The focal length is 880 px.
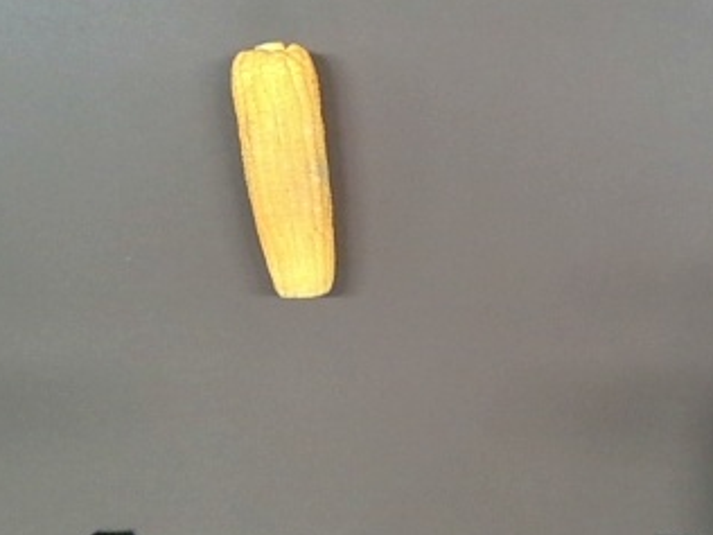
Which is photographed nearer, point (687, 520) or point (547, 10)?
point (547, 10)

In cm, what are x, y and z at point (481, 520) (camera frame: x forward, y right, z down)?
(61.1, 8.8, 17.7)

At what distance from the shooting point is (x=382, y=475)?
23.97 inches

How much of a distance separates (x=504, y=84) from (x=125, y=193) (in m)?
0.252

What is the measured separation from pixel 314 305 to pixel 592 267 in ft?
0.609

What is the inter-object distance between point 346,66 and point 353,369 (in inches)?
7.84

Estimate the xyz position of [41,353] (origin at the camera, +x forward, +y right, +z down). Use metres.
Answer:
(0.606, -0.206, 0.056)

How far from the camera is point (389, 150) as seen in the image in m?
0.560

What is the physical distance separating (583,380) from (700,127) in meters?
0.186

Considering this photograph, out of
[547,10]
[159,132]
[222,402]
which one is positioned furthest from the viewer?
[222,402]

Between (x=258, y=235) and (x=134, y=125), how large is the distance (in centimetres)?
10.4

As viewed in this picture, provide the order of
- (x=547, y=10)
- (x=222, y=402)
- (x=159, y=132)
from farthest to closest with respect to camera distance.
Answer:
1. (x=222, y=402)
2. (x=159, y=132)
3. (x=547, y=10)

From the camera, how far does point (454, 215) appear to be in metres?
0.567

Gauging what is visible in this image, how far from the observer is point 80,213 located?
583 millimetres

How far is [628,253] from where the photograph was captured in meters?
0.564

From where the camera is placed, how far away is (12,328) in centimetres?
60.3

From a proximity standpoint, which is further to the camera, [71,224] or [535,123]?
[71,224]

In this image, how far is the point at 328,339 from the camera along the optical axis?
591 mm

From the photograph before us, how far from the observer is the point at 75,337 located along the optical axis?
0.602 metres

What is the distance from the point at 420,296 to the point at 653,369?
167 mm

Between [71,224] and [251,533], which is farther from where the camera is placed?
[251,533]

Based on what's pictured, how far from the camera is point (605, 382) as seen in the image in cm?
58.4

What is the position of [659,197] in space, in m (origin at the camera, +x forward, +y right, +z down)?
(0.554, 0.199, -0.046)
